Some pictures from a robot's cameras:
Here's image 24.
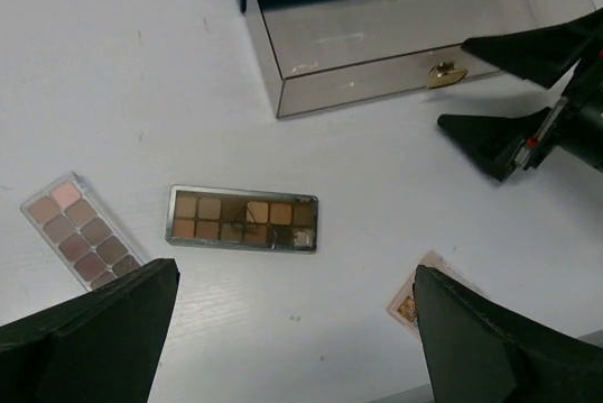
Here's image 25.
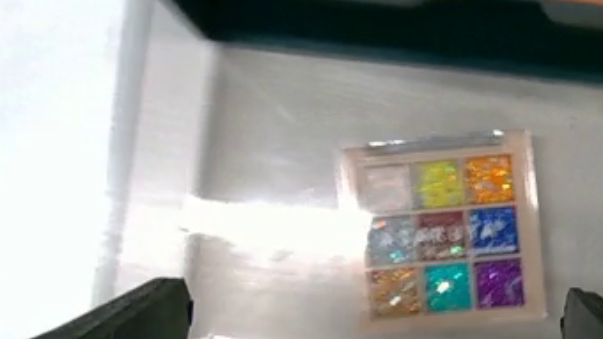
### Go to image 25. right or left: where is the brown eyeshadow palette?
right

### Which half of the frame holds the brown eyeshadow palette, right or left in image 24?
left

